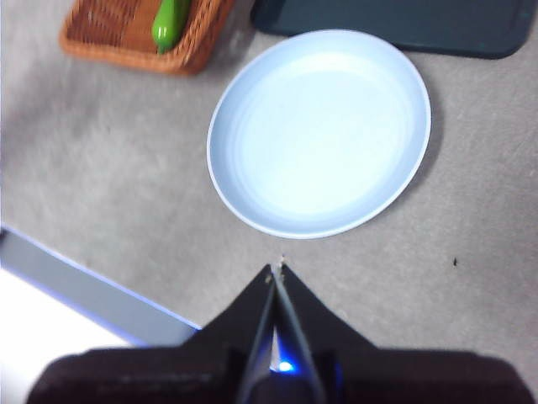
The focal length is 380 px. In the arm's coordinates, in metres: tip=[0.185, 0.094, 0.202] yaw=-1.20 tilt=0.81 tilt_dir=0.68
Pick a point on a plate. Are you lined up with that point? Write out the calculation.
Plate: pixel (318, 135)
Where the gripper would land if it went straight down: (351, 330)
Offset right in the picture ≈ -0.017 m
Offset up in the picture ≈ 0.173 m
Picture right, in the arm's axes = (cos(yaw), sin(yaw)) = (cos(-1.20), sin(-1.20)) = (0.362, -0.932)
Picture up, in the arm's axes = (-sin(yaw), cos(yaw)) = (0.932, 0.362)
Move = offset right · picture right + offset up · picture up = -0.017 · (0.362, -0.932) + 0.173 · (0.932, 0.362) = (0.155, 0.078) m
Target = tip + move = (0.185, 0.094) + (0.155, 0.078) = (0.340, 0.172) m
Length of the move = √(0.155² + 0.078²) = 0.174 m
Lined up (within 0.02 m)? 0.174 ≥ 0.02, so no
